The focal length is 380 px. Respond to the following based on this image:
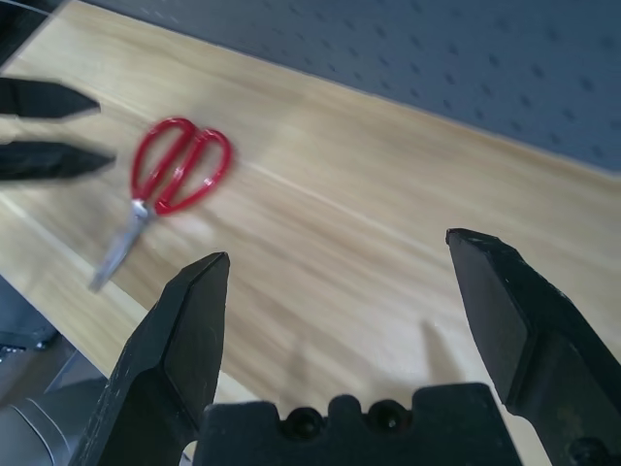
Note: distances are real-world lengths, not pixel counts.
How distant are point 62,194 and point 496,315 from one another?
0.367 meters

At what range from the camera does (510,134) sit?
0.249 meters

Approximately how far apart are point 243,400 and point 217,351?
6.11 inches

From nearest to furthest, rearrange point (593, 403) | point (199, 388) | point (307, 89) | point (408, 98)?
point (593, 403) < point (199, 388) < point (408, 98) < point (307, 89)

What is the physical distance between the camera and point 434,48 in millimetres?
233

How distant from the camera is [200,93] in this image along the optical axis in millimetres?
369

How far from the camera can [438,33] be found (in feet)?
0.734

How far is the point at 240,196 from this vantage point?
0.309m

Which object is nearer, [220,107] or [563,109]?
[563,109]

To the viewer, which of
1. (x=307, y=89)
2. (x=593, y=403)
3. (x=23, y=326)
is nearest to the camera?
(x=593, y=403)

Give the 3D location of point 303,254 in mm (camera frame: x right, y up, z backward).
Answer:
(-2, -15, -275)

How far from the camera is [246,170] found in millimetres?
320

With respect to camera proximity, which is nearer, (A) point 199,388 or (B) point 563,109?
(A) point 199,388

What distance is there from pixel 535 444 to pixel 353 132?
0.242 m

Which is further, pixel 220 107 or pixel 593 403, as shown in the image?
pixel 220 107

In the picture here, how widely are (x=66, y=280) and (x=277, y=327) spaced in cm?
17.9

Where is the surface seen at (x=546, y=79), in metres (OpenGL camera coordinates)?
(0.131, 0.085, -0.205)

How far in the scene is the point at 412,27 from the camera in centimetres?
23.1

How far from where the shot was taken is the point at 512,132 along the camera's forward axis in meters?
0.246

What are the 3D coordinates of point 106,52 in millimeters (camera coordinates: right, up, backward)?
(-223, 203, -420)

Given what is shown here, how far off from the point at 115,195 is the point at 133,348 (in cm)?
28.8

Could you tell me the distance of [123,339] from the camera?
268 millimetres

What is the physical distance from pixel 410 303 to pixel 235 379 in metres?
0.122
